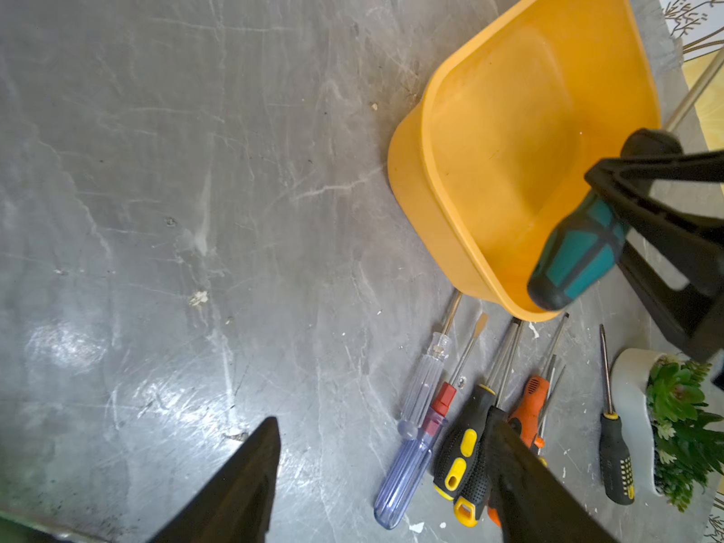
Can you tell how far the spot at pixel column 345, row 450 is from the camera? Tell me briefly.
I'd estimate 21.9 centimeters.

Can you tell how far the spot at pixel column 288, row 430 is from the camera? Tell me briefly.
I'd estimate 20.2 centimeters.

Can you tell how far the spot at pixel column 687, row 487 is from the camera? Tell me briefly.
I'd estimate 32.0 centimeters.

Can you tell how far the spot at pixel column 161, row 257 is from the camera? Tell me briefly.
I'd estimate 16.9 centimeters.

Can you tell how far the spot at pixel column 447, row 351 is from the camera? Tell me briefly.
I'd estimate 24.9 centimeters.

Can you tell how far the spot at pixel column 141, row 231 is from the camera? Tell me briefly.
I'd estimate 16.5 centimeters.

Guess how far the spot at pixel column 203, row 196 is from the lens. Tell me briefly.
17.5 centimeters from the camera.

